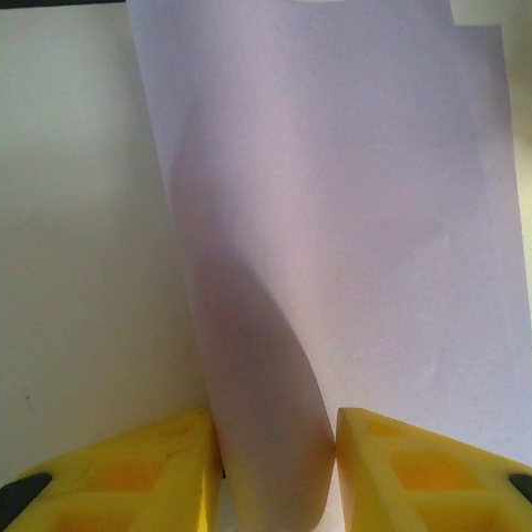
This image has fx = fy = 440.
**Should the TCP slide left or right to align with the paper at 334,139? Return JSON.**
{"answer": "right"}

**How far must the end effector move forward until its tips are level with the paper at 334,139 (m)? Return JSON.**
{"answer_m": 0.033}

